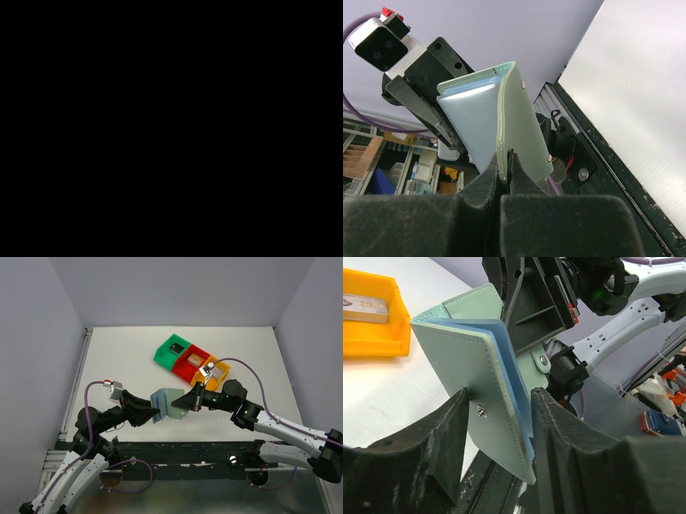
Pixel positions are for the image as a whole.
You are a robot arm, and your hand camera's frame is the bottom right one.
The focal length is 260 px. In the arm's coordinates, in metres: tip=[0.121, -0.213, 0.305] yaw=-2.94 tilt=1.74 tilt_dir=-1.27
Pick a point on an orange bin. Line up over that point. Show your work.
Orange bin: at (390, 341)
Spot straight below the gripper: (504, 393)
Gap right in the image ~ -0.121 m
Gap up in the image ~ 0.273 m
Image right, in the arm's axes = (cos(yaw), sin(yaw)) = (cos(-2.94), sin(-2.94)) = (-0.980, -0.200)
Image up, in the arm's axes = (-sin(yaw), cos(yaw)) = (0.200, -0.980)
Move = gap right * image right + gap up * image up = -0.121 * (-0.980, -0.200) + 0.273 * (0.200, -0.980) = (0.173, -0.243) m
New position = tip + move = (0.121, -0.213) + (0.173, -0.243) = (0.294, -0.456) m
Length of the move = sqrt(0.173**2 + (-0.243)**2) = 0.298 m
Already lined up (within 0.02 m)? 0.298 >= 0.02, so no
